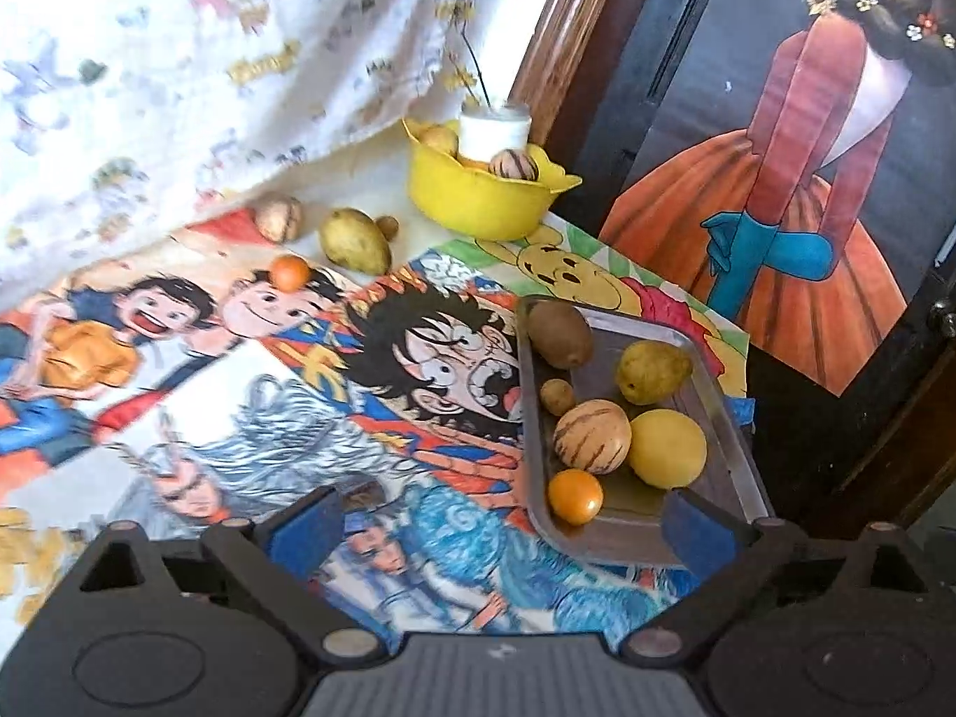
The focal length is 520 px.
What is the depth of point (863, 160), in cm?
69.5
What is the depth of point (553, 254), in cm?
66.1
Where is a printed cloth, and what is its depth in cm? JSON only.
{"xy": [146, 49], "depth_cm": 21.5}
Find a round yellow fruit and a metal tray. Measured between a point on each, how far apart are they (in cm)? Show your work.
Round yellow fruit: at (667, 454), depth ≈ 34.2 cm
Metal tray: at (624, 533), depth ≈ 32.5 cm
Gap across the image ≈ 6.0 cm
Depth gap = 34.2 − 32.5 = 1.7 cm
Total distance = √(gap across the image² + depth gap²) = √(6.0² + 1.7²) = 6.2 cm
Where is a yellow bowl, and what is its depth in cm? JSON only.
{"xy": [469, 201], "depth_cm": 54.5}
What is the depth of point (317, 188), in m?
0.531
